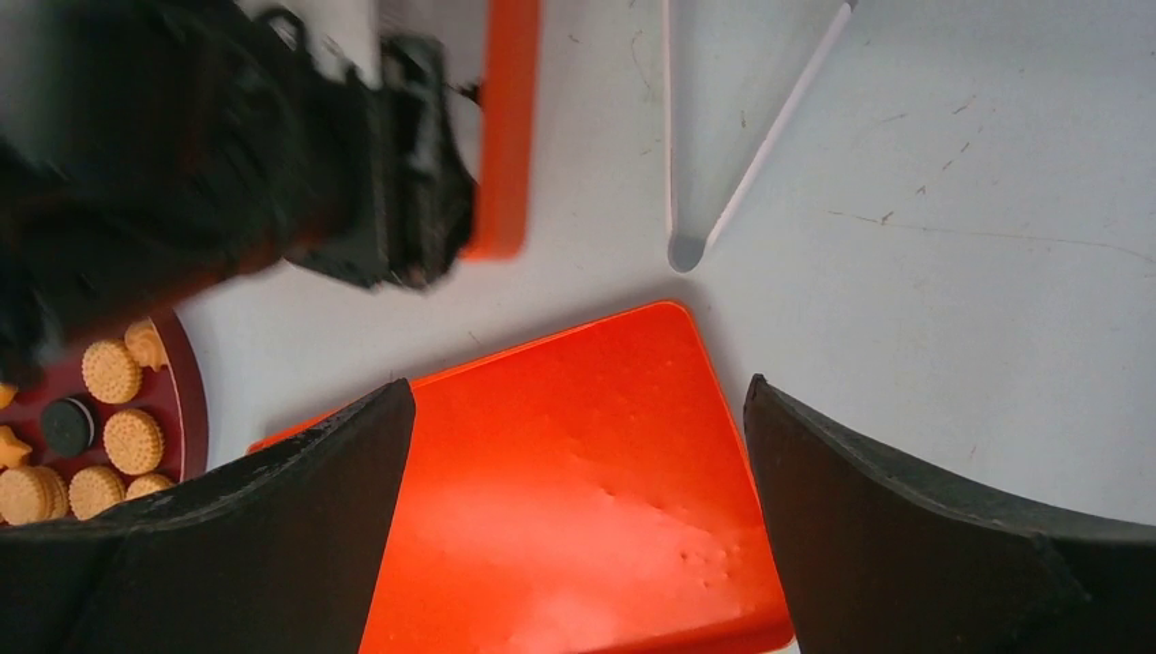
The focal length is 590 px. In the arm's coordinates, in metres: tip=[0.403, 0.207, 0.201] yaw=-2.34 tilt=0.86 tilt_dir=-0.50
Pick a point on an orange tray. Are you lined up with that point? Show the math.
Orange tray: at (580, 534)
Where the gripper would land if lowered vertically: (675, 334)
Gap right in the image ≈ -0.056 m
Gap up in the image ≈ -0.122 m
Image right, in the arm's axes = (cos(yaw), sin(yaw)) = (cos(-2.34), sin(-2.34)) = (-0.696, -0.718)
Image up, in the arm's axes = (-sin(yaw), cos(yaw)) = (0.718, -0.696)
Move = gap right × image right + gap up × image up = -0.056 × (-0.696, -0.718) + (-0.122) × (0.718, -0.696) = (-0.049, 0.125) m
New position = tip + move = (0.403, 0.207) + (-0.049, 0.125) = (0.354, 0.332) m
Length of the move = √((-0.049)² + 0.125²) = 0.134 m
Lined up (within 0.02 m)? 0.134 ≥ 0.02, so no
